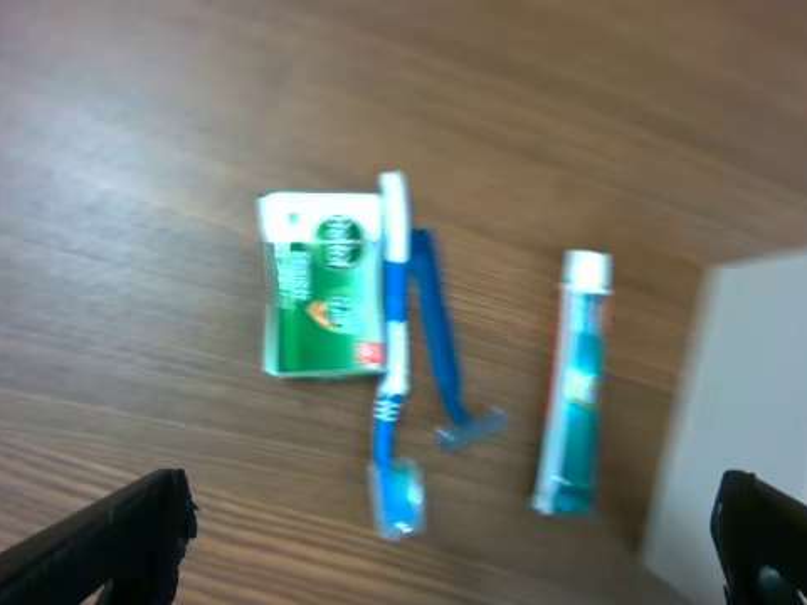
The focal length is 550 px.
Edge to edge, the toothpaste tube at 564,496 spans 2.5 cm.
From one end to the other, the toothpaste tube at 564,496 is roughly 14.4 cm.
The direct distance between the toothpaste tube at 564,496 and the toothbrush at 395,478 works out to 9.2 cm.
